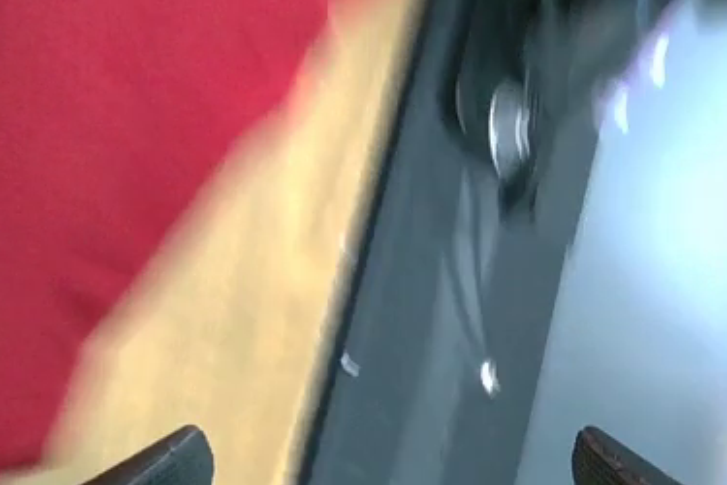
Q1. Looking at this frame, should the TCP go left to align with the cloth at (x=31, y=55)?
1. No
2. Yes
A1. 2

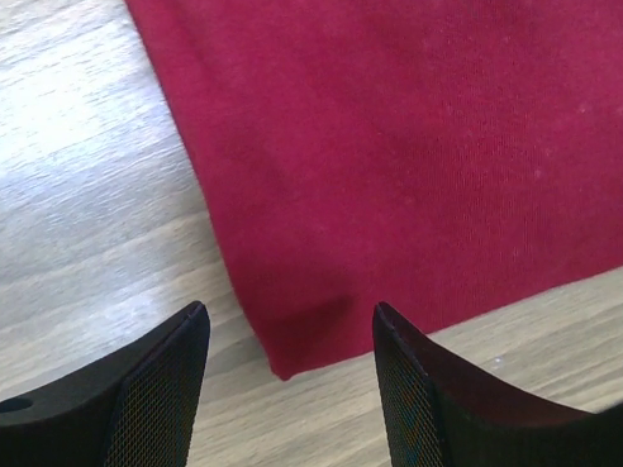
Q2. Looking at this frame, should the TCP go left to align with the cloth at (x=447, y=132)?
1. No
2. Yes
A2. 1

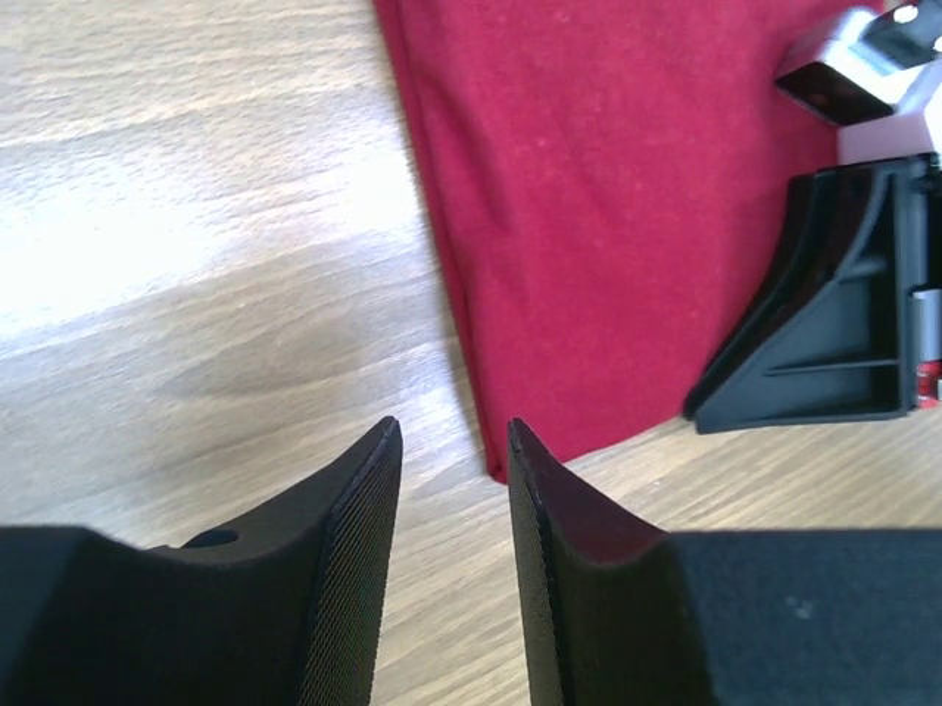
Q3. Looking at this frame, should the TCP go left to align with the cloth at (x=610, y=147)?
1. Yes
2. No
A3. 2

